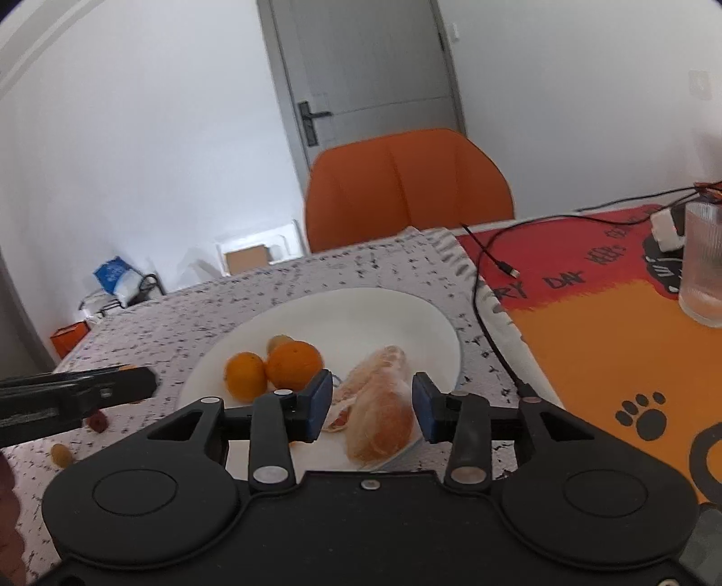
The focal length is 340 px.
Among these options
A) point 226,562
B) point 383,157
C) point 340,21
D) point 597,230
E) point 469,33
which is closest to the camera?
point 226,562

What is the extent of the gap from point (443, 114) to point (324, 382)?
174.2 cm

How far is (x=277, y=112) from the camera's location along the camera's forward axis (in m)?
1.45

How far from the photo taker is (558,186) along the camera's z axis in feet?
3.02

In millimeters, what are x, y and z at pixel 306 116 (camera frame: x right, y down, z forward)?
(-318, -893, 1471)

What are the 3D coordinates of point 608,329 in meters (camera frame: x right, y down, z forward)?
(0.209, 0.028, 0.242)

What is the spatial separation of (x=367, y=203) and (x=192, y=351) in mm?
525

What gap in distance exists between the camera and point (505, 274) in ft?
1.19

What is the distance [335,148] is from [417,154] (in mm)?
196

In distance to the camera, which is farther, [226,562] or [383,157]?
[383,157]

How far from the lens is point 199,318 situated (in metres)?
0.41

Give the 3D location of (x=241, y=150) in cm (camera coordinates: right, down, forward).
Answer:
(-66.7, -75.8, 152.8)

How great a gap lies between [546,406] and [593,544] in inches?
2.05

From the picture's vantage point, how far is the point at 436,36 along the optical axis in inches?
51.70

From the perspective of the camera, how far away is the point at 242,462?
171 mm

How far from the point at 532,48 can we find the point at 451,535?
1.18 m

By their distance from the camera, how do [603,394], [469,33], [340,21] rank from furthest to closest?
1. [340,21]
2. [469,33]
3. [603,394]

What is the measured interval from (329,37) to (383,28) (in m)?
0.28

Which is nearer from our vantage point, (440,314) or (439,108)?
(440,314)

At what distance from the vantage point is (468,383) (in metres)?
0.23

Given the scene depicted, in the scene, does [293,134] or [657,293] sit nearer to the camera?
[657,293]

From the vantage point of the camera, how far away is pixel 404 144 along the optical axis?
0.76 meters

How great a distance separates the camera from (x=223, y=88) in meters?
1.36
